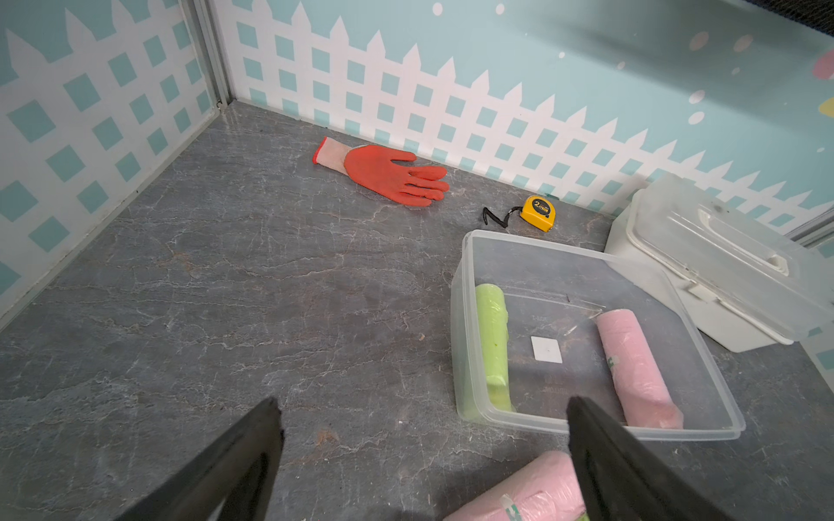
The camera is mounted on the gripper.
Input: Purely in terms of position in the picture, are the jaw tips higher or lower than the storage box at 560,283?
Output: lower
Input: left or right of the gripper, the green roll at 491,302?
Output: right
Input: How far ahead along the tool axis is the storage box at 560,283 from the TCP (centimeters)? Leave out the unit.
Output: 31
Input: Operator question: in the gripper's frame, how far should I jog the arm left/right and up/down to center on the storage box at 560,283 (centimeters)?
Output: right by 21 and down by 15
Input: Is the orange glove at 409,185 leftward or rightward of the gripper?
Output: left
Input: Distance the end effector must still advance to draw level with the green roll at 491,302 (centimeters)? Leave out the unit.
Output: 23
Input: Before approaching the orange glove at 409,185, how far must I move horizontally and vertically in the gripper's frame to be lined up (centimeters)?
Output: left by 2 and down by 4
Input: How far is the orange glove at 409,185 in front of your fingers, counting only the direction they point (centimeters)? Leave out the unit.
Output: 43
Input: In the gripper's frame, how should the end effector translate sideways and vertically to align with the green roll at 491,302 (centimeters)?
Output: right by 8 and down by 12
